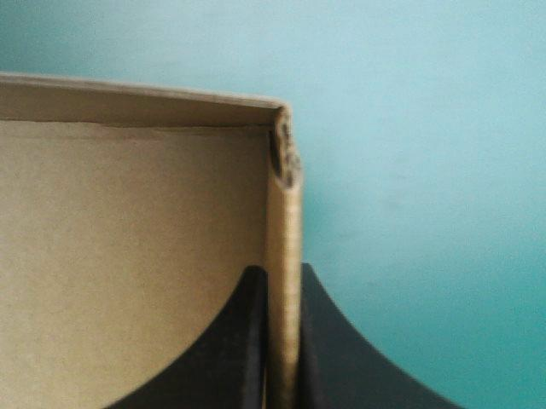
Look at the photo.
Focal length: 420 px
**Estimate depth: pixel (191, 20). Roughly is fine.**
About 7 inches

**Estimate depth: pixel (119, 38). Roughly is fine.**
About 7 inches

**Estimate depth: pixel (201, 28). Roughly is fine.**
About 7 inches

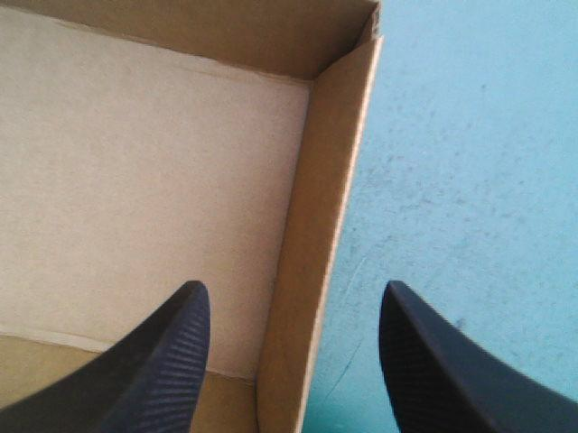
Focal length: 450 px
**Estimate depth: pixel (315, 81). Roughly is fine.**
About 10 inches

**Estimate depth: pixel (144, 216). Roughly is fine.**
About 10 inches

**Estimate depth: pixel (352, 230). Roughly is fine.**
About 10 inches

